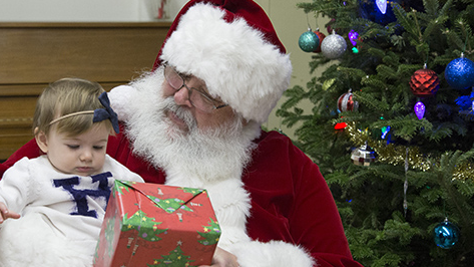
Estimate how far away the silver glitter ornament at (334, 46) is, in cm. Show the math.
Edge pixels: (342, 37), (324, 56)
Physical size ≈ 9.7 cm
Size in the image = √((342 − 324)² + (56 − 37)²) = 26 px
Focal length ≈ 640 px
Distance = focal length × physical size / size in the image = 640 × 9.7 / 26 = 238.8 cm
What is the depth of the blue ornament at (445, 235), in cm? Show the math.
Edge pixels: (436, 245), (455, 225)
Physical size ≈ 9.1 cm
Size in the image = √((455 − 436)² + (245 − 225)²) = 28 px
Distance = focal length × physical size / size in the image = 640 × 9.1 / 28 = 208.0 cm
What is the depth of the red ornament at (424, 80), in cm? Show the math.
Edge pixels: (409, 83), (440, 83)
Physical size ≈ 10.1 cm
Size in the image = 440 − 409 = 31 px
Distance = focal length × physical size / size in the image = 640 × 10.1 / 31 = 208.5 cm
